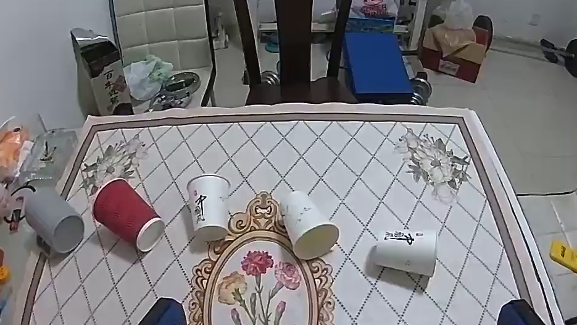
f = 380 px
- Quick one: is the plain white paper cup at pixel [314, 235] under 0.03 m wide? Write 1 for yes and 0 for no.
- 0
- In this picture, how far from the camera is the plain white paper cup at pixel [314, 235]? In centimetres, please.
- Roughly 54.6 cm from the viewpoint.
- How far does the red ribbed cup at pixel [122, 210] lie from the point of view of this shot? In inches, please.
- Its depth is about 20.6 in.
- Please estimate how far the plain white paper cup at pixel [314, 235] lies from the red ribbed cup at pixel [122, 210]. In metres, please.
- Best guess: 0.305 m.
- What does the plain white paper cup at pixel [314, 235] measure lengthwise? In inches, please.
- About 4.0 in.
